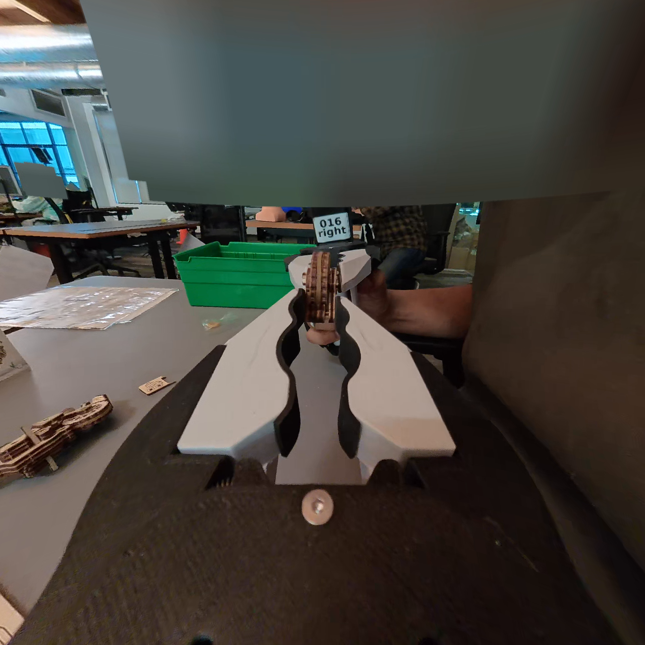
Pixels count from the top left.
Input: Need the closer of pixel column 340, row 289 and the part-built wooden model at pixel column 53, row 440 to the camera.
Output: pixel column 340, row 289
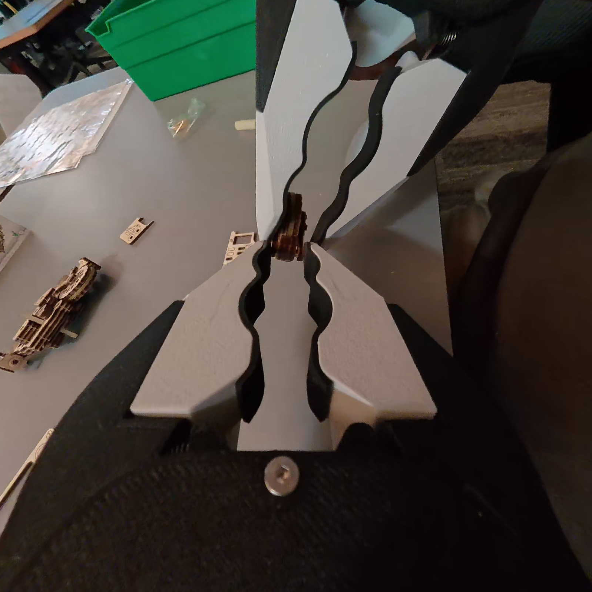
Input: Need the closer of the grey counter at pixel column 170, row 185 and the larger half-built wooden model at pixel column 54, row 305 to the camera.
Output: larger half-built wooden model
